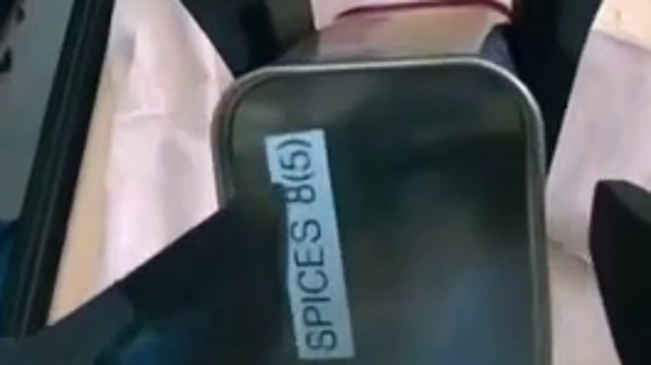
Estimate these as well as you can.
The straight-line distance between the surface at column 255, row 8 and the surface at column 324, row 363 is 62 mm.
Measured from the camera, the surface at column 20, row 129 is 1632 mm away.
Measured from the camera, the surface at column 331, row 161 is 118 mm away.
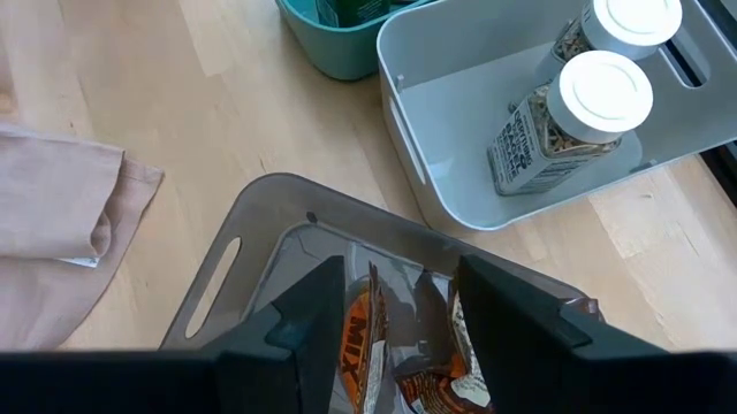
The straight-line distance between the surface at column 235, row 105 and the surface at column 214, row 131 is 27 mm.
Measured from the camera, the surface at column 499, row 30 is 269 mm away.
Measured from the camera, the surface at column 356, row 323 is 199 mm away.
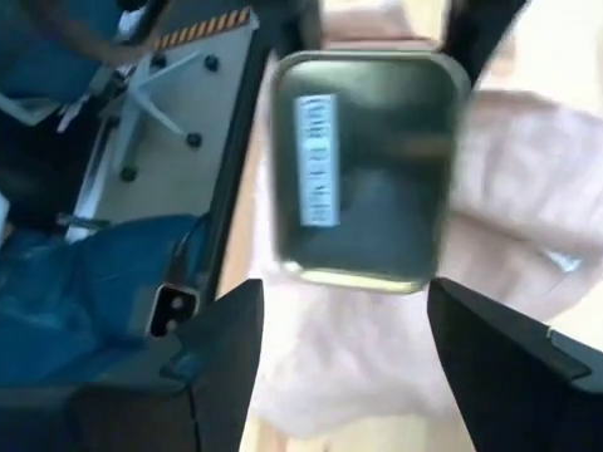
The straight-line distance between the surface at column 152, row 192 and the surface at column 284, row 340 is 1653 mm.
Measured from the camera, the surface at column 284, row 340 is 275 mm away.
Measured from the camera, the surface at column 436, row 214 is 106 mm away.
